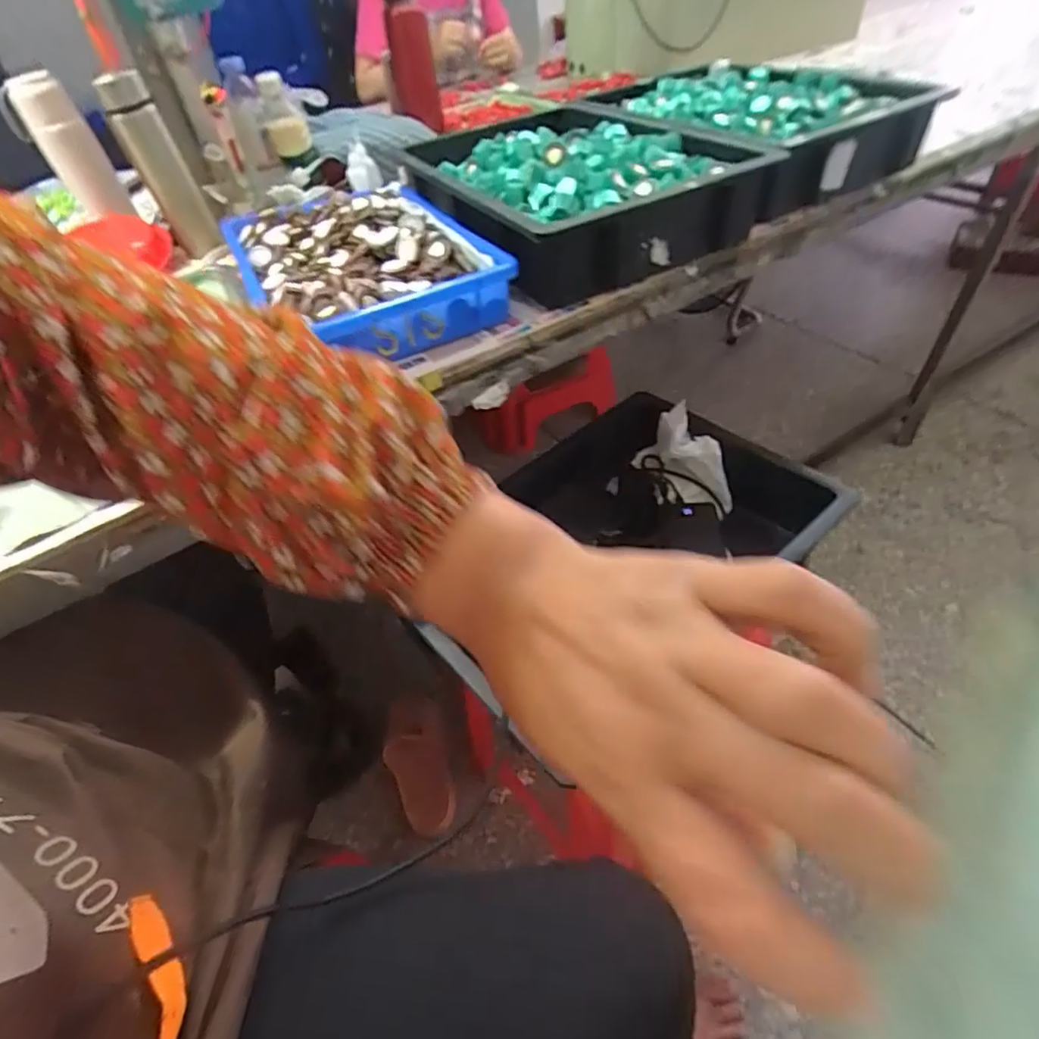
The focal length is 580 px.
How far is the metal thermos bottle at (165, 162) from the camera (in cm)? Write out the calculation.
Endpoints: (109, 73), (207, 253)
Actual span: about 26.6 cm
Span in the image = sqrt((207 - 109)^2 + (253 - 73)^2) = 205 px
Depth = focal length * actual span / span in the image = 580 * 26.6 / 205 = 75.3 cm
